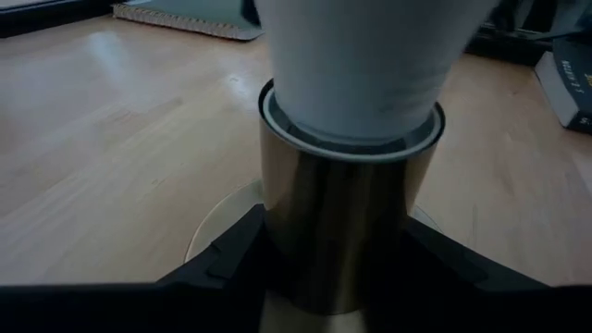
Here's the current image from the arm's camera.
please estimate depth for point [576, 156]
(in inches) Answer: 7.7
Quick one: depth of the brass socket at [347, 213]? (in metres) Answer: 0.064
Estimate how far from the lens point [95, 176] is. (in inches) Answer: 5.9
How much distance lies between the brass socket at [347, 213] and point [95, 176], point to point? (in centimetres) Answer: 14.1
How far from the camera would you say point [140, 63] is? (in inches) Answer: 9.8
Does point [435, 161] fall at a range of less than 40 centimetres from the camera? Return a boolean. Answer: true
